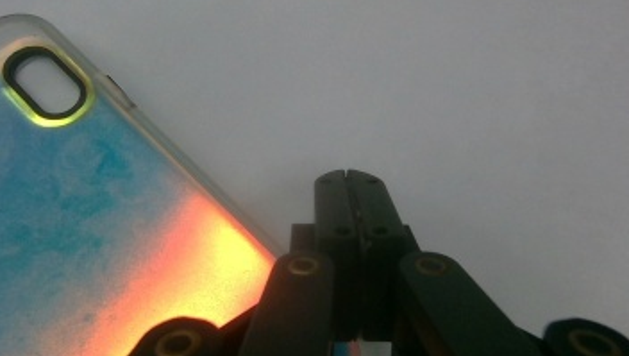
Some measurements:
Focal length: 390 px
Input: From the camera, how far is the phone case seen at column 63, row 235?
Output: about 8.5cm
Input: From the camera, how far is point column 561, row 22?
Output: about 15.3cm
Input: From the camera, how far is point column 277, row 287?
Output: about 6.3cm
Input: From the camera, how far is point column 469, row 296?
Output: about 6.1cm
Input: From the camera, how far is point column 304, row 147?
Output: about 12.0cm
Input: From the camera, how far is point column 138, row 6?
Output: about 13.6cm
